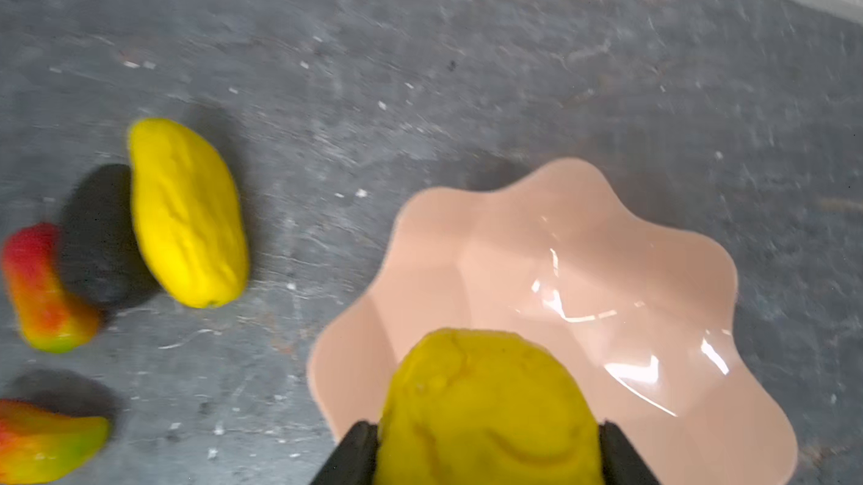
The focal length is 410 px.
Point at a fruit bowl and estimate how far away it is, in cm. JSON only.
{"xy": [536, 258], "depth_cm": 27.6}
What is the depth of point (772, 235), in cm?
31.6
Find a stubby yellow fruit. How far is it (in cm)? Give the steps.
Position in the image: (186, 205)
Opposite edges: (169, 121), (203, 307)
Apparent size = √((203 − 169)² + (307 − 121)²) = 189 px
Actual size ≈ 11.7 cm
Distance from the camera = focal length × actual size / apparent size = 410 × 11.7 / 189 = 25.4 cm
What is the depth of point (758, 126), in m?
0.339
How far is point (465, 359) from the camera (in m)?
0.088
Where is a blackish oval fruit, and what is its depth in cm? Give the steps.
Position in the image: (104, 274)
Opposite edges: (84, 179), (115, 309)
Apparent size = √((115 − 84)² + (309 − 179)²) = 134 px
Actual size ≈ 8.3 cm
Distance from the camera = focal length × actual size / apparent size = 410 × 8.3 / 134 = 25.4 cm
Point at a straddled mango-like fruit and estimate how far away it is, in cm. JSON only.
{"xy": [11, 441], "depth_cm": 23.6}
